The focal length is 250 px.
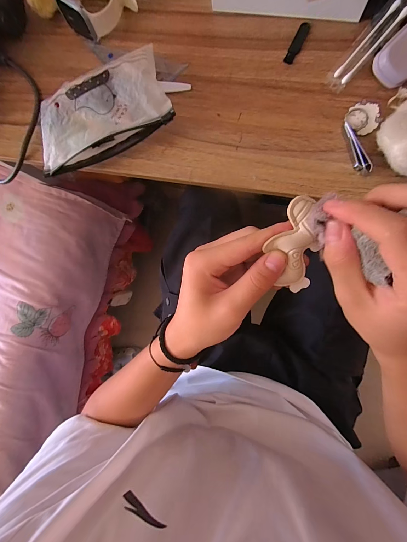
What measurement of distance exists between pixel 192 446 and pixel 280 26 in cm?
48.9

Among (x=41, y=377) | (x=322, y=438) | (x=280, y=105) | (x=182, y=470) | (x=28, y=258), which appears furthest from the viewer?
(x=41, y=377)

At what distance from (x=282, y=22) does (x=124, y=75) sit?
188 millimetres

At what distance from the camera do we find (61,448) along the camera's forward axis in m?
0.27

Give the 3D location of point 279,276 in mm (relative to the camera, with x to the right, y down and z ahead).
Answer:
(58, 4, 195)

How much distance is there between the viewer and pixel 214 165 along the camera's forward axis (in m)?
0.29

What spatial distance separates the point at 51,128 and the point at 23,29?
0.17 m

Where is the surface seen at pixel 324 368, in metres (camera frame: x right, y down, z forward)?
(0.197, 0.160, 0.414)

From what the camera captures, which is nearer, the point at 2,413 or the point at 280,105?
the point at 280,105

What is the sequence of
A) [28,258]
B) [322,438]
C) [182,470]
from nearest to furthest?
[182,470] → [322,438] → [28,258]

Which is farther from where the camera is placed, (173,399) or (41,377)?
(41,377)

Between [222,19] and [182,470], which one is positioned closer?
[182,470]

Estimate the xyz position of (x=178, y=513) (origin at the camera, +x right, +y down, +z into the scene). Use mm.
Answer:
(-20, 200, 210)

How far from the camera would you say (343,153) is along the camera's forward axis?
26.9 cm

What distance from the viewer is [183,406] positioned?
14.05 inches

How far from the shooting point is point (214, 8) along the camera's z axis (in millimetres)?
297

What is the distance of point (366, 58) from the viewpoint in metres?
0.26

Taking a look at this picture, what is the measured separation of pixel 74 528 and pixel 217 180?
328 mm

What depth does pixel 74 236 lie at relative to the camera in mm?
557

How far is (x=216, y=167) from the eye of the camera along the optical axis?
0.947 feet

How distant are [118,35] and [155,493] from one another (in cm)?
50.0

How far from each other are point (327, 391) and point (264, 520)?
0.26 m

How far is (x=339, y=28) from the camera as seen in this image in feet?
0.90
